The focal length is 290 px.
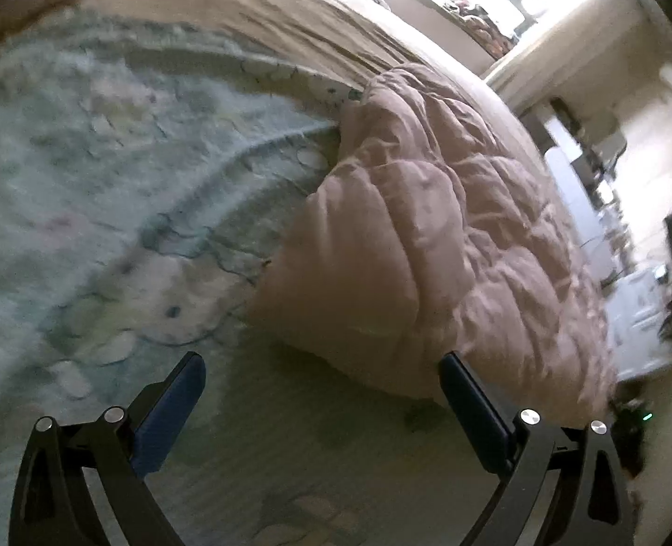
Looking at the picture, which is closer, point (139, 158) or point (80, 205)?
point (80, 205)

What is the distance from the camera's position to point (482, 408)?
0.239 ft

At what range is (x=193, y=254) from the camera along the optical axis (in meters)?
0.131

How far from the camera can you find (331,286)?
0.102 metres

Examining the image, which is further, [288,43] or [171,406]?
[288,43]

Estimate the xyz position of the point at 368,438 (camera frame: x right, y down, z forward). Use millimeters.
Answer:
(20, 96, 147)

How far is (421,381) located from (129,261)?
150 mm

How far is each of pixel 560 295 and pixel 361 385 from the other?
18.3 cm

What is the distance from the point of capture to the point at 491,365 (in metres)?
0.121

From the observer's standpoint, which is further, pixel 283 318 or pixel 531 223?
pixel 531 223

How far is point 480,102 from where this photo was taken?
0.681 metres

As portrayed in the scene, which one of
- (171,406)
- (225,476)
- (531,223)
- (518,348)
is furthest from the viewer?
(531,223)

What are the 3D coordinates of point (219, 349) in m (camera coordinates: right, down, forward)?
(-0.055, 0.036, 0.125)

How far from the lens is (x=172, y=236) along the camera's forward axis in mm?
128

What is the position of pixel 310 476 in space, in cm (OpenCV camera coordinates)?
(-1.2, 10.6, 12.2)

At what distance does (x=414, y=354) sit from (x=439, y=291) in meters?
0.029

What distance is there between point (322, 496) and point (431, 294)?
11.9 centimetres

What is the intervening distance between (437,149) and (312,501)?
22.0cm

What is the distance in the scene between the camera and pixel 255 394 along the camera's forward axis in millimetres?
127

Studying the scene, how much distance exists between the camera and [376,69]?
35.3 centimetres

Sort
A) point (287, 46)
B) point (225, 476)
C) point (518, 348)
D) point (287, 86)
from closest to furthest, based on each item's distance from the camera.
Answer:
point (225, 476), point (518, 348), point (287, 86), point (287, 46)

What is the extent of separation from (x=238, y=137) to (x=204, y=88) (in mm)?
66

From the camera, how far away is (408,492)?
14.4cm
